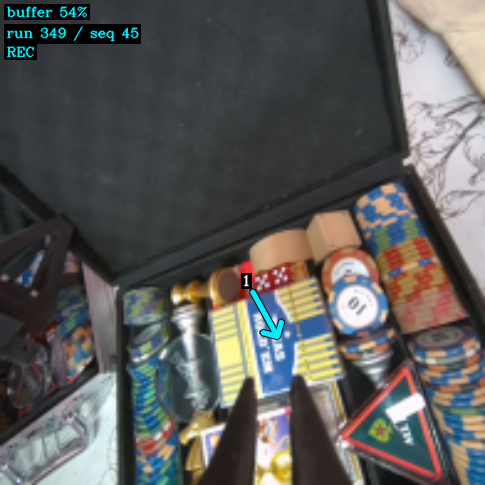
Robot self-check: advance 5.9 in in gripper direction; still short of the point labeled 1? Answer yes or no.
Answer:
no
